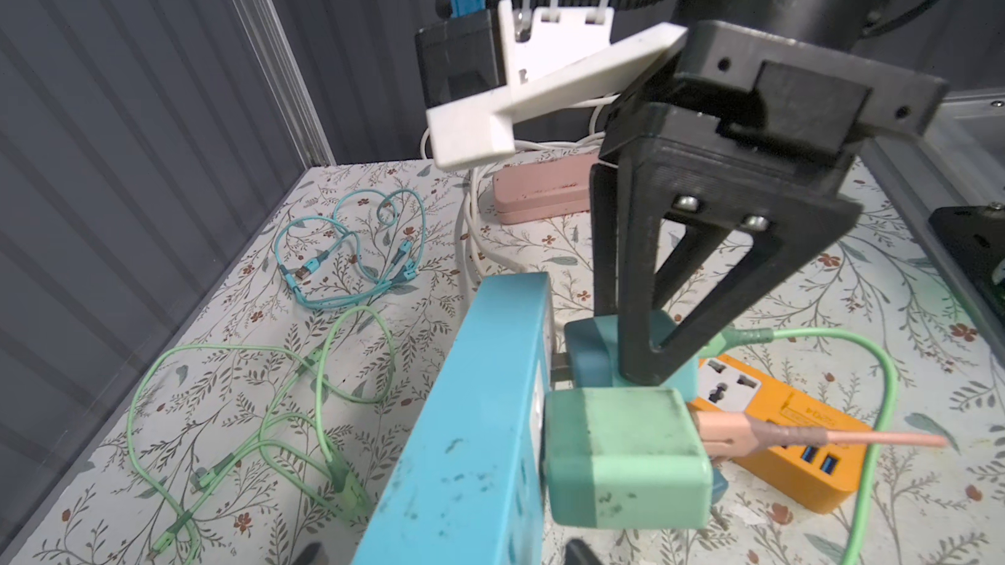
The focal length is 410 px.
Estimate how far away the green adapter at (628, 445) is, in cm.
11.6
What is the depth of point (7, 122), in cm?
35.4
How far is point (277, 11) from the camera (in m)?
0.589
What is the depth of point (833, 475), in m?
0.231
